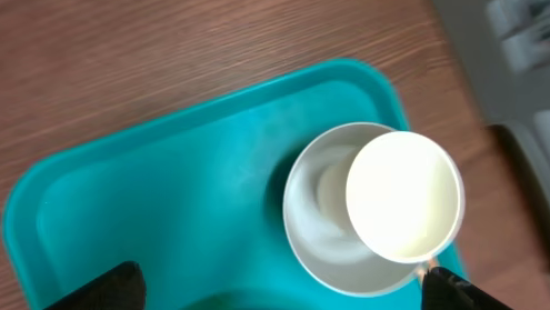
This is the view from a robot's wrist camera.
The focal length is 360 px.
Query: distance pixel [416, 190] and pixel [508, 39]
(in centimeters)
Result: Best guess: 15 cm.
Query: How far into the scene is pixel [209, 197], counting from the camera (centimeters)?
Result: Approximately 28 cm.
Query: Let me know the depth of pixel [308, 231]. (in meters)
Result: Approximately 0.27 m.
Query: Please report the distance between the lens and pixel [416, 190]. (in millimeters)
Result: Maybe 225 mm.
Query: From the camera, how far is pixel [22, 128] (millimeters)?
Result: Estimated at 261 mm.
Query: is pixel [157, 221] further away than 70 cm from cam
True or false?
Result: False
